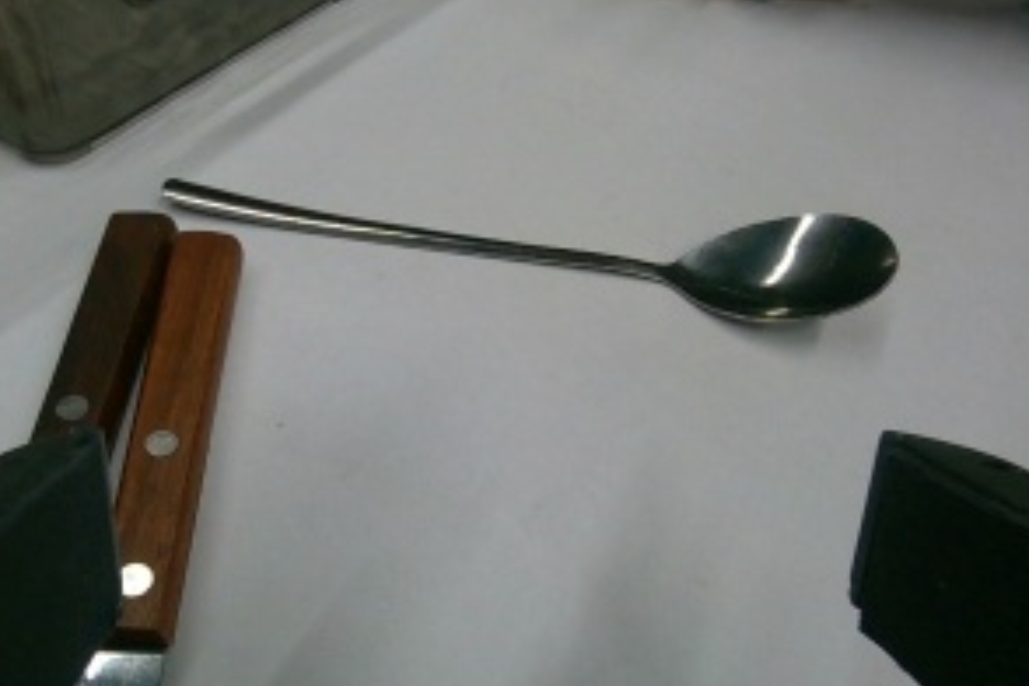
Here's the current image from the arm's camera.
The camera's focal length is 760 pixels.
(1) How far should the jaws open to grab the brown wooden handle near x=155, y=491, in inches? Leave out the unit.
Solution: 0.5
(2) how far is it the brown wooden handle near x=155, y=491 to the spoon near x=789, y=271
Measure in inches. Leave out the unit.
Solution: 6.2
